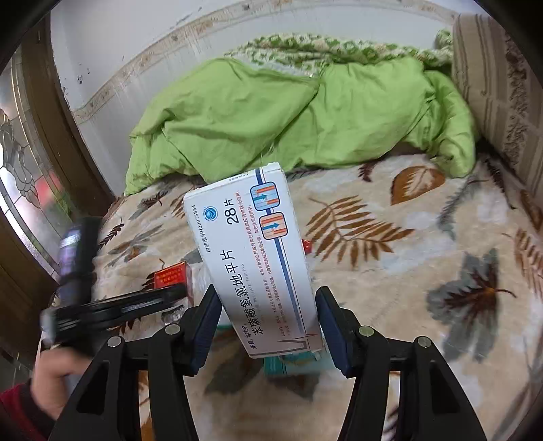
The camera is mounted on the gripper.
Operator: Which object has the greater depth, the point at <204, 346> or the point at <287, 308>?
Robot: The point at <287, 308>
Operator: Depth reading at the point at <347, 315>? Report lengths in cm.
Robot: About 8.8 centimeters
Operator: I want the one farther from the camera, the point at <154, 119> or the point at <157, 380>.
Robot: The point at <154, 119>
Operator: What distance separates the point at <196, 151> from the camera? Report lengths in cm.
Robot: About 42.4 centimeters
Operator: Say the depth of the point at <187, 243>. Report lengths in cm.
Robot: About 34.9 centimeters
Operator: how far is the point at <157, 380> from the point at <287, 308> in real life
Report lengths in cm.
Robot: About 7.6 centimeters
